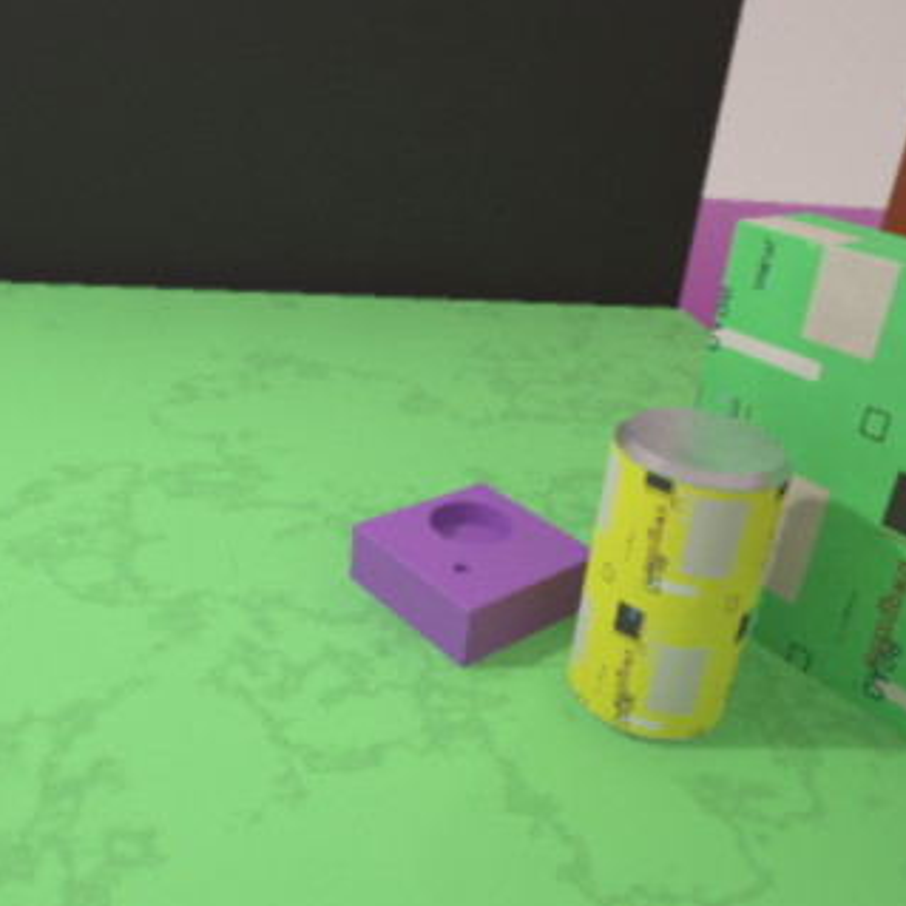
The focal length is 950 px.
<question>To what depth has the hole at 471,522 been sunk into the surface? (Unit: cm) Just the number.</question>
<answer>1.3</answer>
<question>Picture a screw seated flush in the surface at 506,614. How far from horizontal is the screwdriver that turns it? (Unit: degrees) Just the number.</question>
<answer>1</answer>
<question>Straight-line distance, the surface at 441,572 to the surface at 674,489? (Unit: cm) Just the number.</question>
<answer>12.8</answer>
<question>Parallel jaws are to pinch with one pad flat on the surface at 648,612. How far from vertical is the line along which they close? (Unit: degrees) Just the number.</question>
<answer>90</answer>
